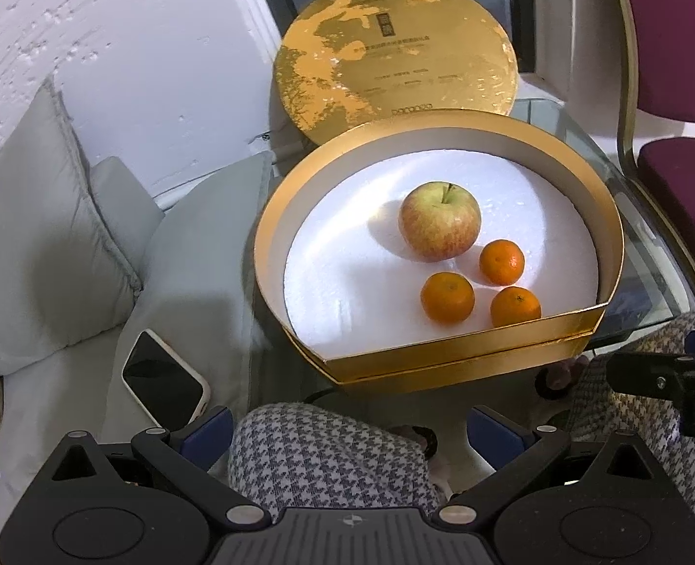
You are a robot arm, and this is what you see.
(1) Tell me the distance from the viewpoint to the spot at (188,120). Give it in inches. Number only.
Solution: 20.8
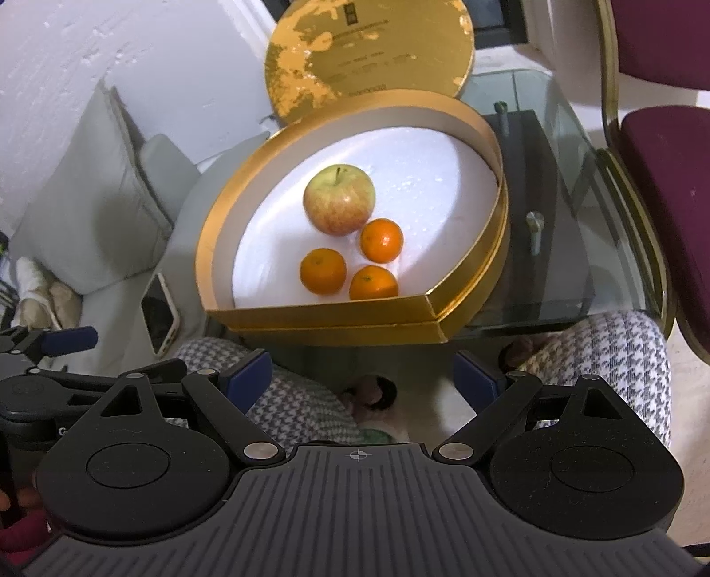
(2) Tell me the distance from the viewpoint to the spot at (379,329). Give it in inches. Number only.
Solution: 10.6
